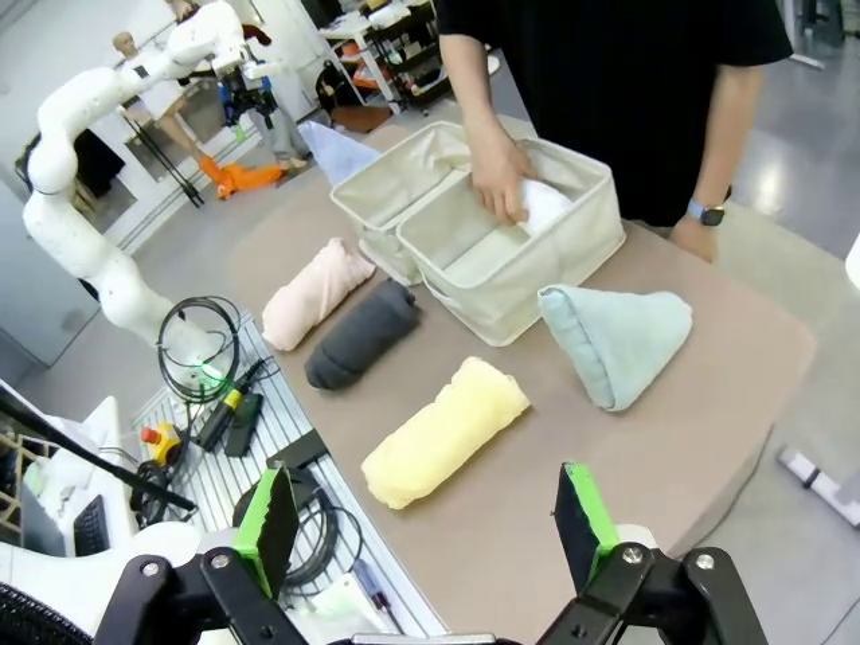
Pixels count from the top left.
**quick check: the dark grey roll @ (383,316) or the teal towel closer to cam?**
Going with the teal towel.

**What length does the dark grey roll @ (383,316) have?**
Roughly 215 mm.

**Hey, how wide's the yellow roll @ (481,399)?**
84 mm wide.

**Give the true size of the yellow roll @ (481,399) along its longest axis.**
Estimated 221 mm.

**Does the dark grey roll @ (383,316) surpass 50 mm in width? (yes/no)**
yes

